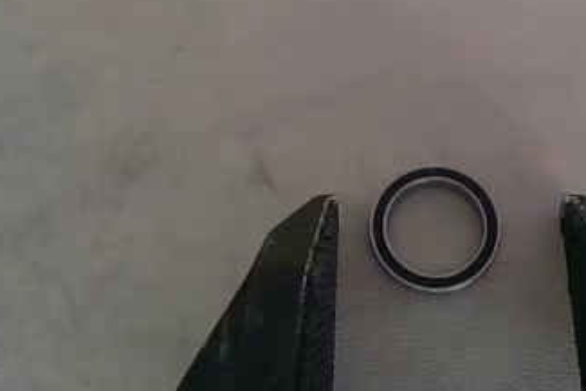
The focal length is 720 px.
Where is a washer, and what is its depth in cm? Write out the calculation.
Position in the image: (433, 175)
Endpoints: (390, 184), (479, 273)
Size in pixels = sqrt((479 - 390)^2 + (273 - 184)^2) = 126 px
True size: about 1.9 cm
Distance = focal length * true size / size in pixels = 720 * 1.9 / 126 = 10.9 cm
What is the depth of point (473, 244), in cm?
10.8
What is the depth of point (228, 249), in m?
0.109
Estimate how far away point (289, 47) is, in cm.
12.2
